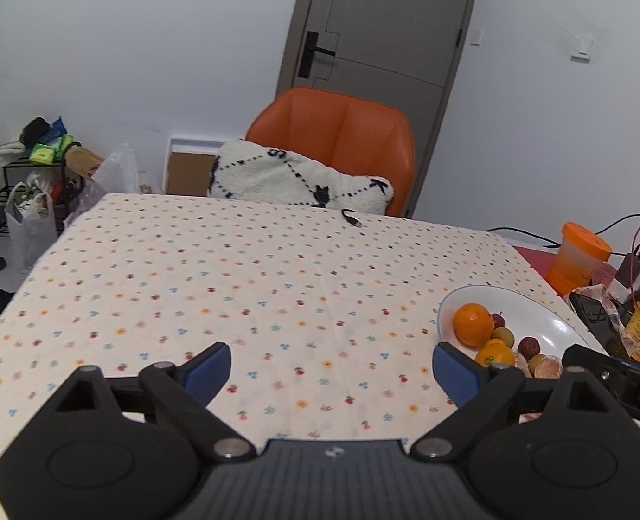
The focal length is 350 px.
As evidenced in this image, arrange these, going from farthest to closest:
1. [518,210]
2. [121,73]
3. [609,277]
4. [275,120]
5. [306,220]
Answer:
[121,73]
[518,210]
[275,120]
[609,277]
[306,220]

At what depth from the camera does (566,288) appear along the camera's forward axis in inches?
18.42

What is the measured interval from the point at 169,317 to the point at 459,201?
1.515 meters

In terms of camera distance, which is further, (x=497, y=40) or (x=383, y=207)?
(x=497, y=40)

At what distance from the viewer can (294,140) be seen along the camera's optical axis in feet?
3.086

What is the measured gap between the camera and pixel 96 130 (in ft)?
4.634

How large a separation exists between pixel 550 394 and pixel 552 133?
1265 mm

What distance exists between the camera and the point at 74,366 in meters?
0.210

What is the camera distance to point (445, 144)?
1651mm

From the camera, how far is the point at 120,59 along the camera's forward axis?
1260mm

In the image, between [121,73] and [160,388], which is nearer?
[160,388]

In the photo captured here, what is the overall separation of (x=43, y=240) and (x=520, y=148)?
2.097m

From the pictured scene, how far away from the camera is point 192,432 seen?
0.063 m

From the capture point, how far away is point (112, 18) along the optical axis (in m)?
1.129

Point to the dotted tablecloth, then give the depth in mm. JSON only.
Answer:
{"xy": [226, 280], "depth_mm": 345}

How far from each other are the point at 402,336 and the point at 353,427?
120mm

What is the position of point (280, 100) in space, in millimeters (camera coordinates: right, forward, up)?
(-116, 920, 461)

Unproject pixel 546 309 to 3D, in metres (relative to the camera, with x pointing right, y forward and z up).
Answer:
(0.268, 0.343, -0.058)
